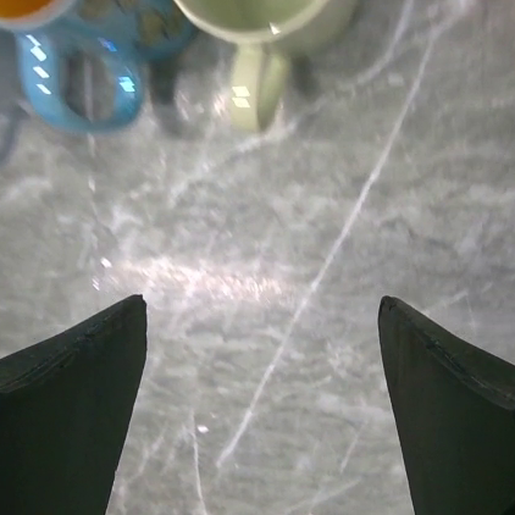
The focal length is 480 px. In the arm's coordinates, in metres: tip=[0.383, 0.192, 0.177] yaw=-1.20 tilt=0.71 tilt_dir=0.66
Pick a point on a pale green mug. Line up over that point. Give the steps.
Pale green mug: at (278, 7)
Spot straight below the gripper: (332, 228)
Gap right in the picture ≈ -0.034 m
Gap up in the picture ≈ 0.130 m
Picture right, in the arm's axes = (cos(yaw), sin(yaw)) = (cos(-1.20), sin(-1.20)) = (0.362, -0.932)
Picture up, in the arm's axes = (-sin(yaw), cos(yaw)) = (0.932, 0.362)
Move = gap right * picture right + gap up * picture up = -0.034 * (0.362, -0.932) + 0.130 * (0.932, 0.362) = (0.109, 0.079) m
New position = tip + move = (0.383, 0.192) + (0.109, 0.079) = (0.492, 0.271) m
Length of the move = sqrt(0.109^2 + 0.079^2) = 0.135 m
Already lined up (within 0.02 m)? 0.135 >= 0.02, so no
